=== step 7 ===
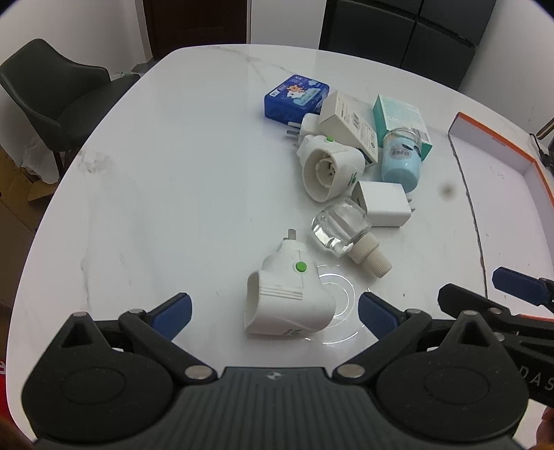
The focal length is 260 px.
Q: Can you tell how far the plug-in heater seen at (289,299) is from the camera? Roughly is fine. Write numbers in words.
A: one hundred fifty-two millimetres
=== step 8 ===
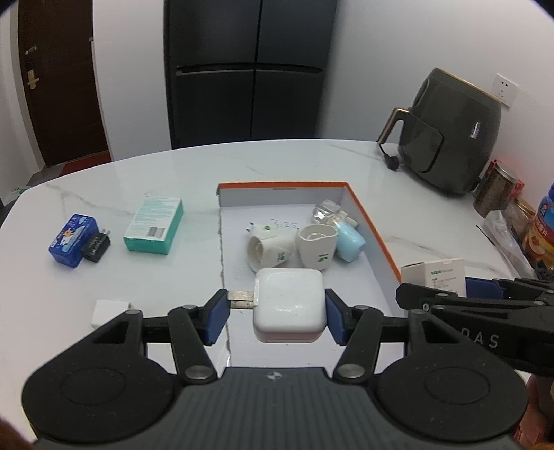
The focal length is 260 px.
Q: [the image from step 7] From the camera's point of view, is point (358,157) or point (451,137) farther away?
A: point (451,137)
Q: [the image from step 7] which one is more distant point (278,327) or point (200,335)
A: point (200,335)
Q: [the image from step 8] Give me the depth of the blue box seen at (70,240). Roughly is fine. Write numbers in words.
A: three hundred fifteen millimetres
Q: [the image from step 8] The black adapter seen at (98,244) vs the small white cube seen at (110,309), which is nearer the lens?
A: the small white cube
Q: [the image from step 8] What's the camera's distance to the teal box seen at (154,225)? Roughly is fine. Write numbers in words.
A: three hundred fifty-eight millimetres
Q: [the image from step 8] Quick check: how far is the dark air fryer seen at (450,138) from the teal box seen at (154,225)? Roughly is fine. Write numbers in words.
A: six hundred forty-two millimetres
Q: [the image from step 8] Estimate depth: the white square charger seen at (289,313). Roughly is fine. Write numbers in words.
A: one hundred twenty-nine millimetres
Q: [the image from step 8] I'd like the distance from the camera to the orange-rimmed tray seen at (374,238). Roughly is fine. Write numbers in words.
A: three hundred seventy-seven millimetres
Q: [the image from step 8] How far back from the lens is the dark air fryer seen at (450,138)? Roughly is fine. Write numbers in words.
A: four hundred seventy-seven millimetres
